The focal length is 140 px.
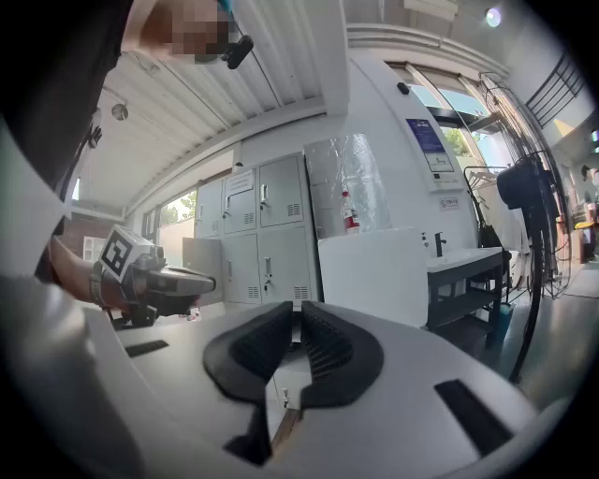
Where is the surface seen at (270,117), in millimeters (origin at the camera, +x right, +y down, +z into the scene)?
(-348, -1394, 1368)

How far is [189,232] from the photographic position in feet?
6.879

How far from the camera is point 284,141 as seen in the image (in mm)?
1420

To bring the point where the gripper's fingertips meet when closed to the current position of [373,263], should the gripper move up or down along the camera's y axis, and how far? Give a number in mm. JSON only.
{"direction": "down", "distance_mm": 75}

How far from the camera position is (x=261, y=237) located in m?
0.811

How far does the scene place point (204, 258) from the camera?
30.68 inches

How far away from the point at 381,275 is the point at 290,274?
1.478 ft

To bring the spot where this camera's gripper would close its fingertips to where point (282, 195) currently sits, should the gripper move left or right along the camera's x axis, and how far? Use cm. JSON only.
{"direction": "left", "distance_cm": 9.5}

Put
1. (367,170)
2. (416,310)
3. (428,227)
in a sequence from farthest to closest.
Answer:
(428,227) → (367,170) → (416,310)

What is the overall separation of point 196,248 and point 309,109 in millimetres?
1734

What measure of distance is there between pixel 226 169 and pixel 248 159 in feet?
2.361

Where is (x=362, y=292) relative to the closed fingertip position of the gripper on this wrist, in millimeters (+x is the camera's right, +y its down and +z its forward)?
(296, 209, 483)

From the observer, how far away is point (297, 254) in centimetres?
74.3

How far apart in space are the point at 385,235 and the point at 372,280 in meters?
0.214

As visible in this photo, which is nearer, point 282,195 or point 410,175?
point 282,195

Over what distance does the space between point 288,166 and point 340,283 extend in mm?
722

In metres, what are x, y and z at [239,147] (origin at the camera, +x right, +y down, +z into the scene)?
(-0.774, -1.129, 1.562)

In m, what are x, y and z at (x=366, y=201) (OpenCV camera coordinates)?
(0.384, -0.194, 0.757)

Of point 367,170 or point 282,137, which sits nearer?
point 367,170

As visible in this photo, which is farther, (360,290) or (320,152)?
(320,152)

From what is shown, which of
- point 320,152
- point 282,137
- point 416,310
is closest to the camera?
point 416,310

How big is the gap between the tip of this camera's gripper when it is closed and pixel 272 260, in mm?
689

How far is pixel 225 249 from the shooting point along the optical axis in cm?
87.3

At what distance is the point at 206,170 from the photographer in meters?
1.871

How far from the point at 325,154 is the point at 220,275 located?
1.060 meters

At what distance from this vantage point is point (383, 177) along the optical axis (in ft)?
3.659

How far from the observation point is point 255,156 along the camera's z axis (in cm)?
149.8
